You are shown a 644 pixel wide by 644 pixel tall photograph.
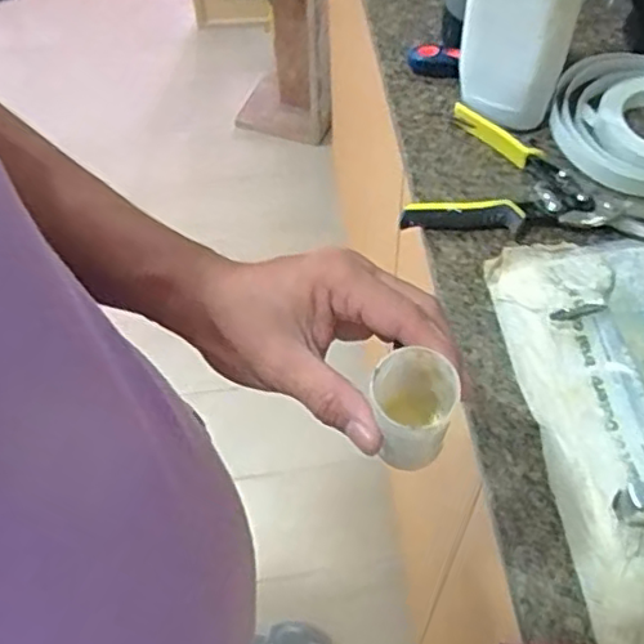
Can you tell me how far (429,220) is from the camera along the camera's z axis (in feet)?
2.086

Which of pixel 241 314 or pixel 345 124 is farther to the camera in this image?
pixel 345 124

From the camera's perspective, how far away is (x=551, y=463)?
1.717 feet

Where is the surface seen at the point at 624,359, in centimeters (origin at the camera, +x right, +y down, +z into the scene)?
(22.3, 2.8, 52.0)

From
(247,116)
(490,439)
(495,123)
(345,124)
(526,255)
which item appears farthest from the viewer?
(247,116)

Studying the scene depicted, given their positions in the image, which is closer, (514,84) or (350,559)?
(514,84)

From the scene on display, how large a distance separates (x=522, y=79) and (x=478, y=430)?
0.321m

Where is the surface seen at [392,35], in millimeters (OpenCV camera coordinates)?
(78, -313, 788)

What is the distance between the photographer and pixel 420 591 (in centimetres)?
127.1

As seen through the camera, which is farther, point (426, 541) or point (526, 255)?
point (426, 541)

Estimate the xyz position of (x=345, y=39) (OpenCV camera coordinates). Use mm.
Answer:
(52, -581, 1492)

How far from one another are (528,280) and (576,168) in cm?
16.0

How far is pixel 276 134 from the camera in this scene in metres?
1.847

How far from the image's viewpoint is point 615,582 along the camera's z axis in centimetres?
46.0

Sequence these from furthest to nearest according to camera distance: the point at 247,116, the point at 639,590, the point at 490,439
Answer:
the point at 247,116 → the point at 490,439 → the point at 639,590

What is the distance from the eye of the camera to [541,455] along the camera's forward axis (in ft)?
1.728

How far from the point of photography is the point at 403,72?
29.87 inches

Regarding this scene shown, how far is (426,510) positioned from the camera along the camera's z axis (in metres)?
1.301

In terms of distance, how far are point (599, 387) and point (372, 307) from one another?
25.0 cm

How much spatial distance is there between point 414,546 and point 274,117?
42.83 inches

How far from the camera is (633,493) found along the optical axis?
0.455m

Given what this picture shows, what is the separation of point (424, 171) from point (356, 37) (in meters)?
0.899

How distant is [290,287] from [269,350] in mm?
32
